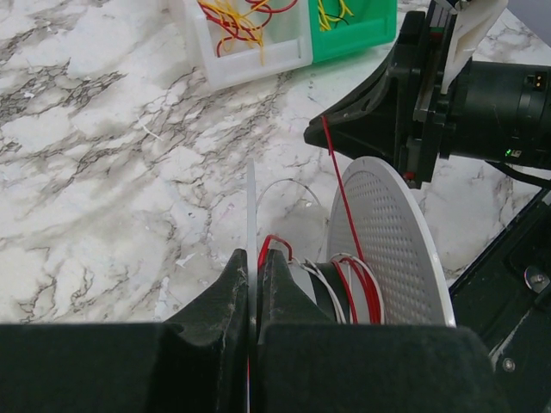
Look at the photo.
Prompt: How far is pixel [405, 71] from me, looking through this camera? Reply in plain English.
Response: About 19.5 cm.

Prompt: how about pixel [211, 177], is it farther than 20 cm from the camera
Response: Yes.

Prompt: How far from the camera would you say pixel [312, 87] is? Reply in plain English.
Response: Looks like 43.3 cm.

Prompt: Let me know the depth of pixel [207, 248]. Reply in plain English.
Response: That's 33.6 cm.

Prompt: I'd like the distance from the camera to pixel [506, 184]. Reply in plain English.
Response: About 43.6 cm.

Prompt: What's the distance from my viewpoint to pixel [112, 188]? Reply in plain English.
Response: Its depth is about 34.0 cm.

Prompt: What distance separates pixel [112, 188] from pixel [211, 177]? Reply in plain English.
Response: I'd say 9.0 cm.

